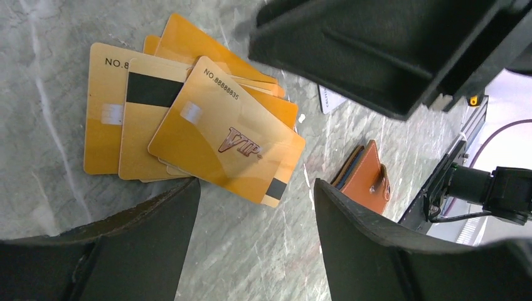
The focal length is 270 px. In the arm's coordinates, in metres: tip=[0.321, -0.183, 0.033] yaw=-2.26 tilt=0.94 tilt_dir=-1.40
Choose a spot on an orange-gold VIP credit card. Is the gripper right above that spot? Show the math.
Orange-gold VIP credit card: pixel (220, 138)
Spot straight below the gripper: (234, 175)
Gap right in the image: about -0.010 m
Gap up in the image: about 0.023 m
Image right, in the arm's axes = (cos(yaw), sin(yaw)) = (cos(-2.26), sin(-2.26)) = (-0.636, -0.772)
Image up, in the arm's axes = (-sin(yaw), cos(yaw)) = (0.772, -0.636)
Move = gap right * image right + gap up * image up = -0.010 * (-0.636, -0.772) + 0.023 * (0.772, -0.636) = (0.024, -0.007) m
Target = tip + move = (0.321, -0.183) + (0.024, -0.007) = (0.345, -0.190) m
Distance to move = sqrt(0.024^2 + (-0.007)^2) = 0.025 m
Lined up (within 0.02 m)? 0.025 >= 0.02, so no
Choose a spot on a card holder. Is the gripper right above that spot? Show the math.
Card holder: pixel (361, 181)
Spot straight below the gripper: (234, 175)
Gap right in the image: about 0.145 m
Gap up in the image: about -0.035 m
Image right, in the arm's axes = (cos(yaw), sin(yaw)) = (cos(-2.26), sin(-2.26)) = (-0.636, -0.772)
Image up, in the arm's axes = (-sin(yaw), cos(yaw)) = (0.772, -0.636)
Move = gap right * image right + gap up * image up = 0.145 * (-0.636, -0.772) + (-0.035) * (0.772, -0.636) = (-0.119, -0.090) m
Target = tip + move = (0.321, -0.183) + (-0.119, -0.090) = (0.202, -0.273) m
Distance to move = sqrt((-0.119)^2 + (-0.090)^2) = 0.149 m
Lined up (within 0.02 m)? 0.149 >= 0.02, so no
